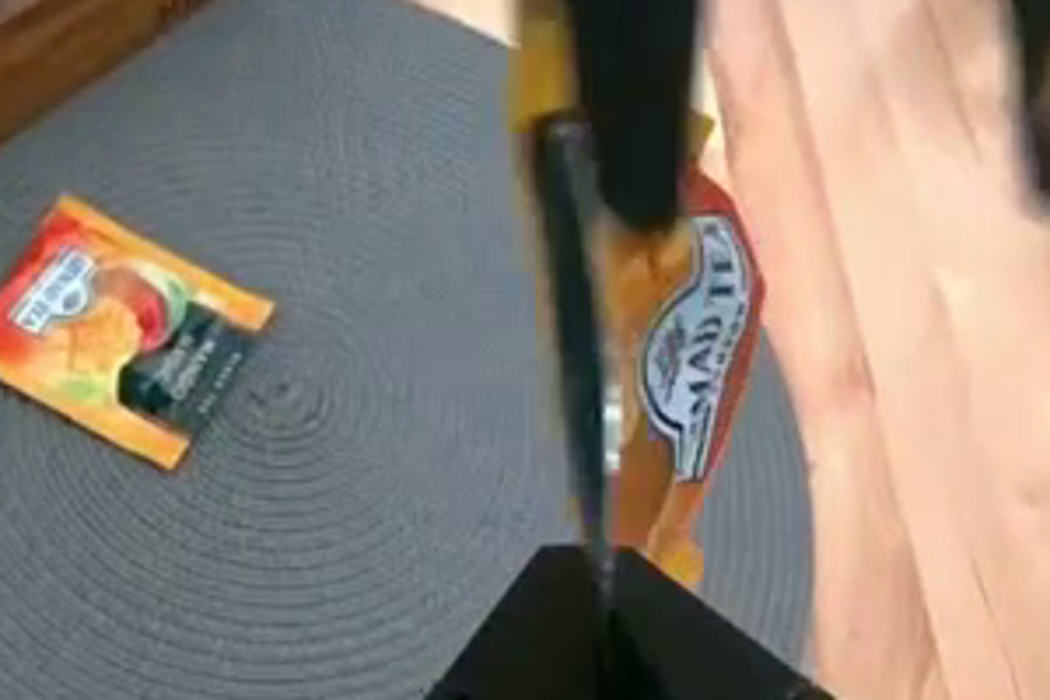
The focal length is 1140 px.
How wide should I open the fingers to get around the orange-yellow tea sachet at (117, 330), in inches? The width of the orange-yellow tea sachet at (117, 330) is 2.8 inches.
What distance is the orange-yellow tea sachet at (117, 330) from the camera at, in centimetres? Measured from the camera, the orange-yellow tea sachet at (117, 330) is 34.3 centimetres away.
